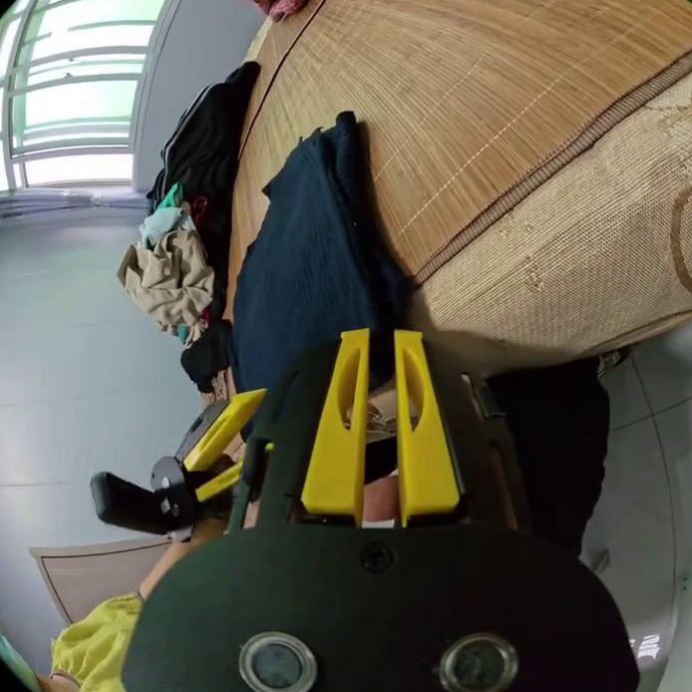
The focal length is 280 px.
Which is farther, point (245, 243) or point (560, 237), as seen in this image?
point (245, 243)

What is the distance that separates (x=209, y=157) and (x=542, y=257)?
1.030m

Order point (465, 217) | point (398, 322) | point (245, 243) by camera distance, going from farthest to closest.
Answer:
point (245, 243) > point (398, 322) > point (465, 217)

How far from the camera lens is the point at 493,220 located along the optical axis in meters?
0.146

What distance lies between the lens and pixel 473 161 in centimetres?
15.2

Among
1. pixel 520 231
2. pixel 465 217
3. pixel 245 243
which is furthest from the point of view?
pixel 245 243

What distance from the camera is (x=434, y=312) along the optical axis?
7.68 inches

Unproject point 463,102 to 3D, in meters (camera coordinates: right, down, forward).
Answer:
(0.082, -0.185, 0.150)

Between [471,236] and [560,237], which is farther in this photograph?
[471,236]

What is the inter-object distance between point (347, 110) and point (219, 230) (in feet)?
2.172

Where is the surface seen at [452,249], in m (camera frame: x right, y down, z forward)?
(0.071, -0.066, 0.174)

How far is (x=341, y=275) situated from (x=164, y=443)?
2150mm

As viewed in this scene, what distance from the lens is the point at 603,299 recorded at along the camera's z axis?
11.8 cm

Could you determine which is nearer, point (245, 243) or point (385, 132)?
point (385, 132)

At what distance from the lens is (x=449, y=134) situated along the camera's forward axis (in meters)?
0.165

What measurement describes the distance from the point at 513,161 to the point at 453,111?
0.252 ft

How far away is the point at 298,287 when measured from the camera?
12.40 inches

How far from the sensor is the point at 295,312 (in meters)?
0.324

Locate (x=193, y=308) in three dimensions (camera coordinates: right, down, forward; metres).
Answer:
(-0.575, -0.138, 0.970)

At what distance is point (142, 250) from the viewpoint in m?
0.865

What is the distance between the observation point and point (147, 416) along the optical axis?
1.753m

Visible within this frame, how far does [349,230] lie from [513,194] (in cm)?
13.3

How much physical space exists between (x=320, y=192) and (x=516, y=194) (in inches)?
7.49
